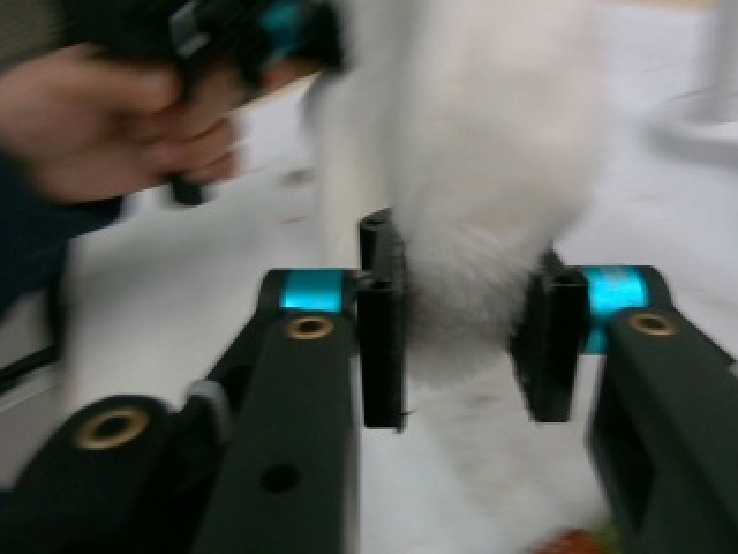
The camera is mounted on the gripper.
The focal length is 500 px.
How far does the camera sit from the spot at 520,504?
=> 15.8 cm.
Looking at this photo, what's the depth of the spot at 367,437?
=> 19.5 cm.
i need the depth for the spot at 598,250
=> 22.5 cm.
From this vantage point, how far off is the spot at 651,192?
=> 24.1 cm.
